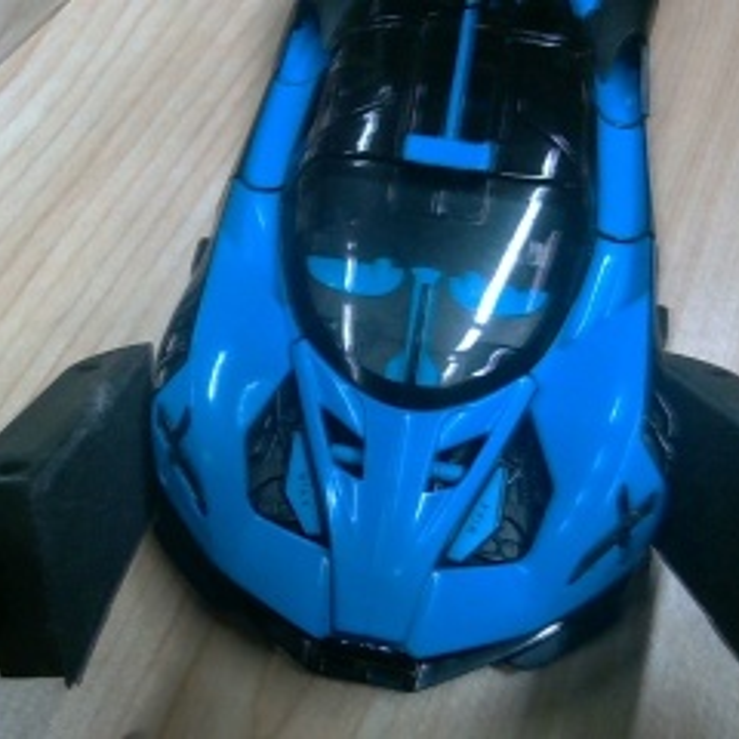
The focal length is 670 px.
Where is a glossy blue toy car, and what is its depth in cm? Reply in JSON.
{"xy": [407, 472], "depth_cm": 7.5}
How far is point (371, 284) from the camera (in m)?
0.082
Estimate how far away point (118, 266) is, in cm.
12.3
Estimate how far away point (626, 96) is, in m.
0.092
